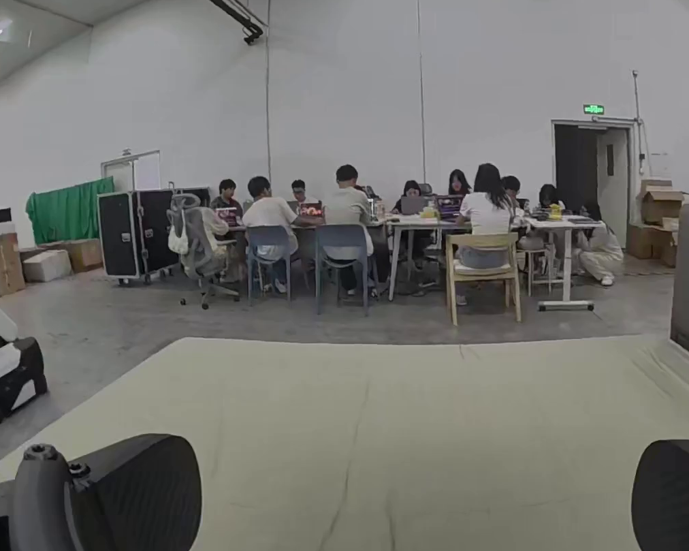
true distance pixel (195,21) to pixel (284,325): 6.3m
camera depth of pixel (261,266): 4.3m
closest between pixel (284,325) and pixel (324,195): pixel (284,325)
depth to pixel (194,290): 4.6m
